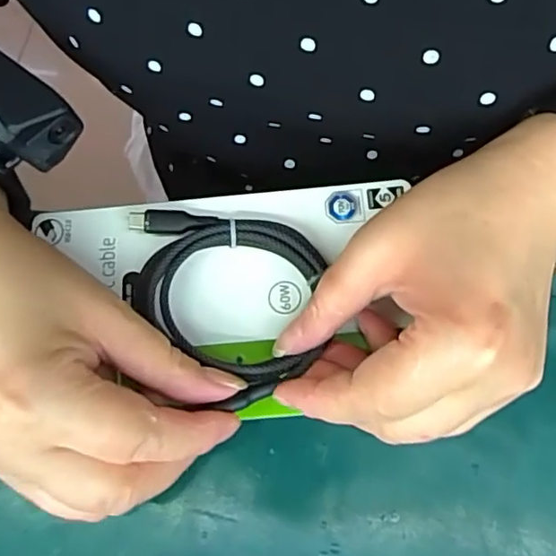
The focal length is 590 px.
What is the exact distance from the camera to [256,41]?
0.215m

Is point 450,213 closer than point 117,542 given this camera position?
Yes

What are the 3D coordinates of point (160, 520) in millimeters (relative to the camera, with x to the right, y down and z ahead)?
(-46, 94, 245)

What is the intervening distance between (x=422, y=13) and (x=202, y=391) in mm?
159

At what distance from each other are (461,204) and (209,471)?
14.5cm

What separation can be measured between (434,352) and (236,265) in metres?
0.112

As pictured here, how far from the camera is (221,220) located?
0.267 meters

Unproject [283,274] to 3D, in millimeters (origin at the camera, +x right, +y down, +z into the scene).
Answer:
(3, -2, 267)

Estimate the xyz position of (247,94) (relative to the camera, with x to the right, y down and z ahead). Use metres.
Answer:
(-0.013, -0.078, 0.243)

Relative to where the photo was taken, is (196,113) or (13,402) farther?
(196,113)

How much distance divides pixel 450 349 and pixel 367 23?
114 millimetres

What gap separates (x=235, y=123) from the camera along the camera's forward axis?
0.906 ft

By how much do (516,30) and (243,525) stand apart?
0.211m

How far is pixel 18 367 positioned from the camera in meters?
0.188

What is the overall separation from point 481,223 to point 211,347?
4.98 inches

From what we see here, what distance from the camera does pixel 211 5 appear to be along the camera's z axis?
207mm

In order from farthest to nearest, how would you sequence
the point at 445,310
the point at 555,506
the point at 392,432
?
the point at 555,506
the point at 392,432
the point at 445,310

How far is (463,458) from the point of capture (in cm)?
24.3

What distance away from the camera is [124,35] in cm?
23.3

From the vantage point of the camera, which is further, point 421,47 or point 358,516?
point 358,516

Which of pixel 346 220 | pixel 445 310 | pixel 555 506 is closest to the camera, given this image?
pixel 445 310

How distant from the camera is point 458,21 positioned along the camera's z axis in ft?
0.632

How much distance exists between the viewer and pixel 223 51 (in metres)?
0.224
